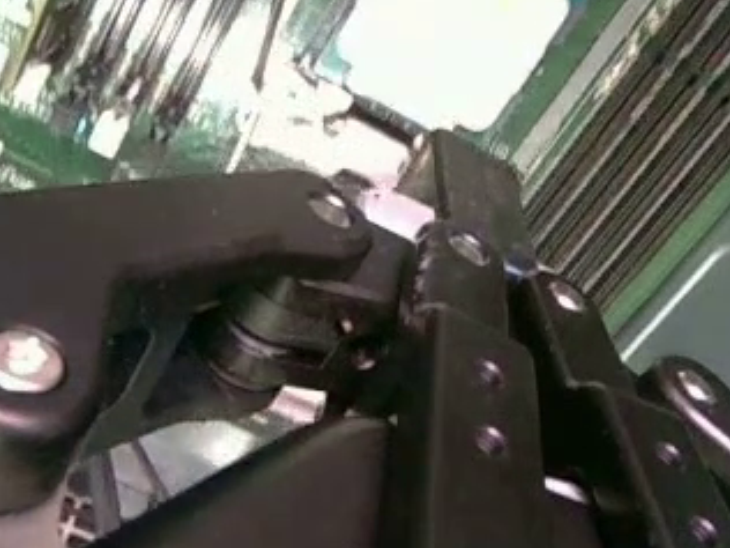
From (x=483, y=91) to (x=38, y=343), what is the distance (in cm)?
16.0

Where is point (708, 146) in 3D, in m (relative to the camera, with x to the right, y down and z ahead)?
(0.088, -0.033, 0.230)

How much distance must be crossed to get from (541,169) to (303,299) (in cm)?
13.8

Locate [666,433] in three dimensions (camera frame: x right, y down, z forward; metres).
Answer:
(0.034, 0.018, 0.101)

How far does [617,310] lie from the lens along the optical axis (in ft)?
0.840

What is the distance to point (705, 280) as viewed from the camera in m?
0.240

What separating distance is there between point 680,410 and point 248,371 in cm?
5.6

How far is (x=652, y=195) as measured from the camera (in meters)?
0.235

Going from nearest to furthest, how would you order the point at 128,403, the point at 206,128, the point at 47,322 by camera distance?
1. the point at 47,322
2. the point at 128,403
3. the point at 206,128

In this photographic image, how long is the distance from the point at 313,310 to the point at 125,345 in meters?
0.023

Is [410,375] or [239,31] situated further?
[239,31]

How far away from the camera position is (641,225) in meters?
0.243

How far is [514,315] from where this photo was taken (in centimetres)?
12.9

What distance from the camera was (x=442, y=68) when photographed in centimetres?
21.4

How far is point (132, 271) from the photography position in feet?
0.292

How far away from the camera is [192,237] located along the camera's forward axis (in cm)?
9.8

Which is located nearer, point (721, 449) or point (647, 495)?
point (647, 495)

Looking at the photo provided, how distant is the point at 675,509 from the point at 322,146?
0.160 meters

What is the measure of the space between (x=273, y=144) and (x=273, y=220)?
5.11 inches

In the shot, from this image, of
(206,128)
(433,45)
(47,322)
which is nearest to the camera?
(47,322)

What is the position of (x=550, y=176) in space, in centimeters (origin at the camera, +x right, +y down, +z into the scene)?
(4.8, -2.5, 23.5)

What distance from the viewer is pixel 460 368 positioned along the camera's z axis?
9.3 cm

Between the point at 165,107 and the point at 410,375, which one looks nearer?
the point at 410,375
